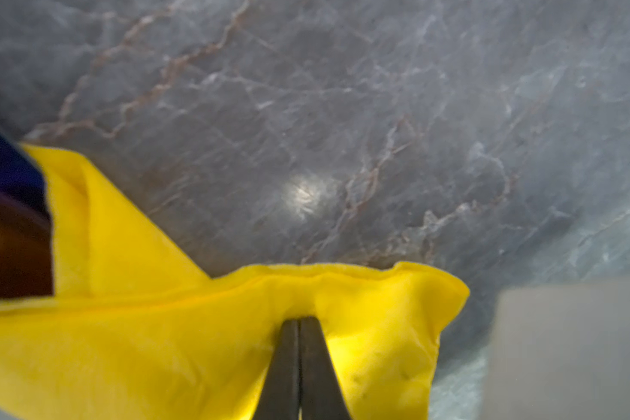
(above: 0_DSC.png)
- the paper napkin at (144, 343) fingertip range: 0.044 m.
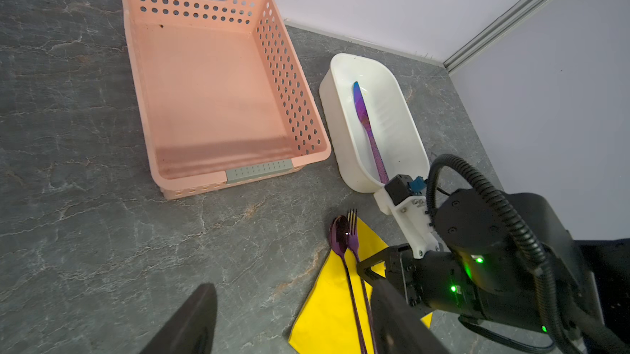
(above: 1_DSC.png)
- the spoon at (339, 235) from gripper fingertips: 0.280 m.
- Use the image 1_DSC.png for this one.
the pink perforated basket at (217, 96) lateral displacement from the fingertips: Left 0.108 m.
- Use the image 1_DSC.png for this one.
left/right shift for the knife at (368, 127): Right 0.161 m.
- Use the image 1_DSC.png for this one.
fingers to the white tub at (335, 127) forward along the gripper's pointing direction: 0.332 m.
